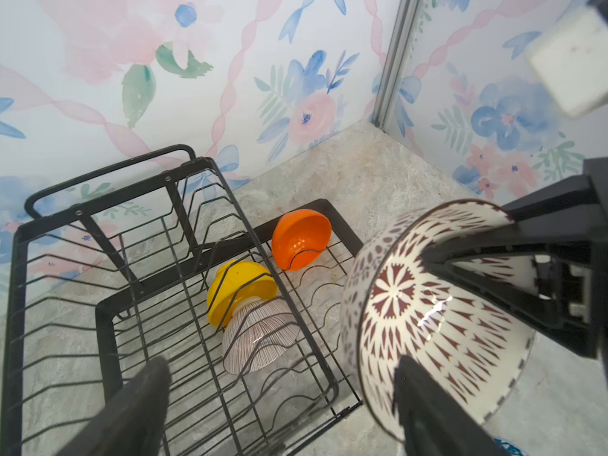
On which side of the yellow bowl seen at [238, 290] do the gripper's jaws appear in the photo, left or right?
right
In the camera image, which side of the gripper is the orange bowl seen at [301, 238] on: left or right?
right
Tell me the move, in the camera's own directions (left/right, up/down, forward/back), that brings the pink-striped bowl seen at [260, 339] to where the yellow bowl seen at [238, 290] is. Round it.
left 1 inch / up 3 inches / back 2 inches
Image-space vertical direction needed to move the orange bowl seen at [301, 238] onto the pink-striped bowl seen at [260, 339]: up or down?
down
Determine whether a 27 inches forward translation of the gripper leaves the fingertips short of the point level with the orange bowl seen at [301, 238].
no
